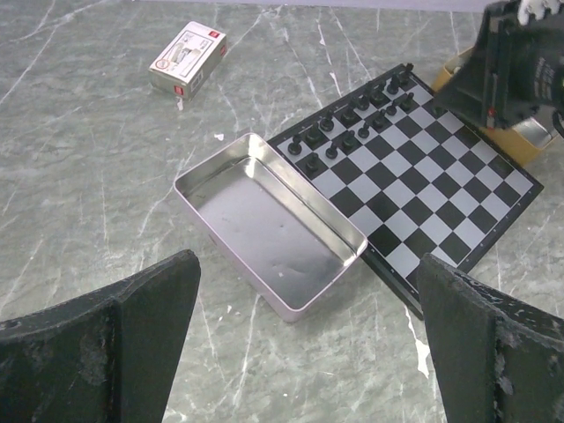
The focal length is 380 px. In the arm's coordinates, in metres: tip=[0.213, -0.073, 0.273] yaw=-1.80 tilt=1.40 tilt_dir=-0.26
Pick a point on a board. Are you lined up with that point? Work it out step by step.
Board: at (431, 189)
Spot straight below the gripper: (262, 359)
Error right in the picture ≈ 0.197 m
Error up in the picture ≈ 0.212 m
Picture right, in the arm's axes = (cos(yaw), sin(yaw)) = (cos(-1.80), sin(-1.80)) = (-0.227, -0.974)
Picture up, in the arm's axes = (-sin(yaw), cos(yaw)) = (0.974, -0.227)
Move = error right × picture right + error up × picture up = 0.197 × (-0.227, -0.974) + 0.212 × (0.974, -0.227) = (0.162, -0.240) m
New position = tip + move = (0.213, -0.073) + (0.162, -0.240) = (0.375, -0.313) m
Distance to move = √(0.162² + (-0.240)²) = 0.290 m
Lined up (within 0.02 m)? 0.290 ≥ 0.02, so no
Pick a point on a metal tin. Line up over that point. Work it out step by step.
Metal tin: at (293, 244)
Spot straight below the gripper: (262, 359)
Error right in the picture ≈ 0.024 m
Error up in the picture ≈ 0.125 m
Picture right, in the arm's axes = (cos(yaw), sin(yaw)) = (cos(-1.80), sin(-1.80)) = (-0.227, -0.974)
Picture up, in the arm's axes = (-sin(yaw), cos(yaw)) = (0.974, -0.227)
Move = error right × picture right + error up × picture up = 0.024 × (-0.227, -0.974) + 0.125 × (0.974, -0.227) = (0.116, -0.052) m
New position = tip + move = (0.213, -0.073) + (0.116, -0.052) = (0.329, -0.125) m
Distance to move = √(0.116² + (-0.052)²) = 0.127 m
Lined up already (within 0.02 m)? 0.127 ≥ 0.02, so no
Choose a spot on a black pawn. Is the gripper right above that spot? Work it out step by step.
Black pawn: at (293, 147)
Spot straight below the gripper: (262, 359)
Error right in the picture ≈ 0.015 m
Error up in the picture ≈ 0.248 m
Picture right, in the arm's axes = (cos(yaw), sin(yaw)) = (cos(-1.80), sin(-1.80)) = (-0.227, -0.974)
Picture up, in the arm's axes = (-sin(yaw), cos(yaw)) = (0.974, -0.227)
Move = error right × picture right + error up × picture up = 0.015 × (-0.227, -0.974) + 0.248 × (0.974, -0.227) = (0.238, -0.071) m
New position = tip + move = (0.213, -0.073) + (0.238, -0.071) = (0.451, -0.144) m
Distance to move = √(0.238² + (-0.071)²) = 0.248 m
Lined up (within 0.02 m)? 0.248 ≥ 0.02, so no
